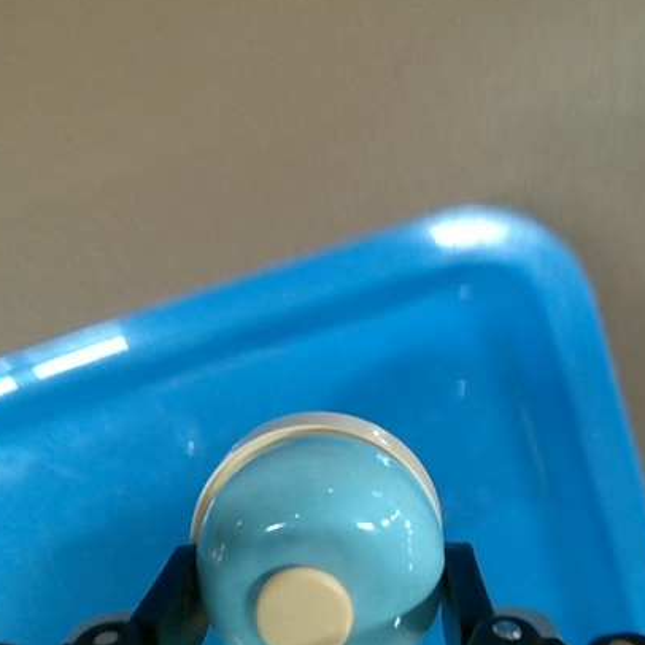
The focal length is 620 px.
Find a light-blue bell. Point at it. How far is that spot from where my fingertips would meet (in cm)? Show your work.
Where the fingertips would meet: at (322, 571), depth ≈ 16.4 cm
Light-blue bell: at (320, 553), depth ≈ 12.3 cm
Ahead = object depth - fingertip depth = 12.3 - 16.4 = -4.1 cm
Right of the fingertips ≈ 0.2 cm
Down from the fingertips ≈ -1.8 cm
Straight-line distance = √(ahead² + right² + down²) = √((-4.1)² + 0.2² + (-1.8)²) = 4.5 cm
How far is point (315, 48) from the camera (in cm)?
20.3
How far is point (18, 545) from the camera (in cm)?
22.2
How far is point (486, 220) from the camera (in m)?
0.173
